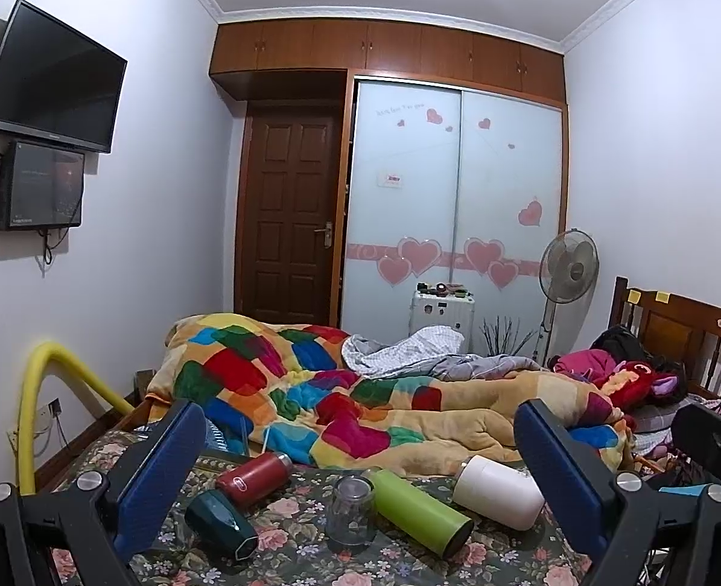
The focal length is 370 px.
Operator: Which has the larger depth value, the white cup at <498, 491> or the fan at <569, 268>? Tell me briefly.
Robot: The fan is further.
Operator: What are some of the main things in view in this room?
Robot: Bed with blanket, fan, wardrobe, door, wall screens, cups and bottles
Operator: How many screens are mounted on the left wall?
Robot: Two
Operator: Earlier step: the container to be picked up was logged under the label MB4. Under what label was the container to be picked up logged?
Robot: MB4
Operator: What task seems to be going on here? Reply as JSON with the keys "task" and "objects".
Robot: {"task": "handling or sorting drink containers on a floral cloth", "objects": ["red bottle", "dark green cup", "clear glass", "lime green bottle", "white cylinder"]}
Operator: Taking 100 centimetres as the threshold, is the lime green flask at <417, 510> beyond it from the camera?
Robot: nope
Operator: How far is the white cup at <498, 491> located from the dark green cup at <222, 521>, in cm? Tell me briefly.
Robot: It's about 36.9 centimetres.
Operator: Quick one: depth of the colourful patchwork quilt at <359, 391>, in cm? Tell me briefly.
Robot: Its depth is about 104.1 centimetres.
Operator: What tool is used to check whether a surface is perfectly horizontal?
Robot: A spirit level
